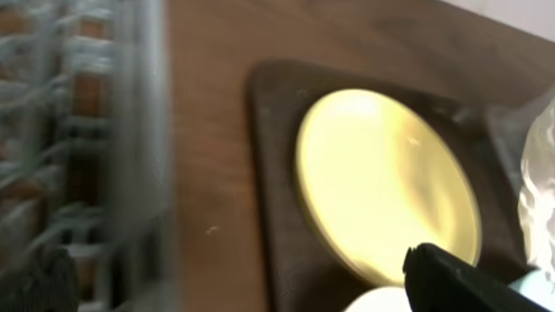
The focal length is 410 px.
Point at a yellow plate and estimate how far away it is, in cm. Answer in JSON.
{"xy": [389, 197], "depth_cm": 36.5}
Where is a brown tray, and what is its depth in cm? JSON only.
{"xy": [315, 287], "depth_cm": 29.3}
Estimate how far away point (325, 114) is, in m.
0.36
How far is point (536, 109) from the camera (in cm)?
47.2
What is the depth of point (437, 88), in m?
0.50
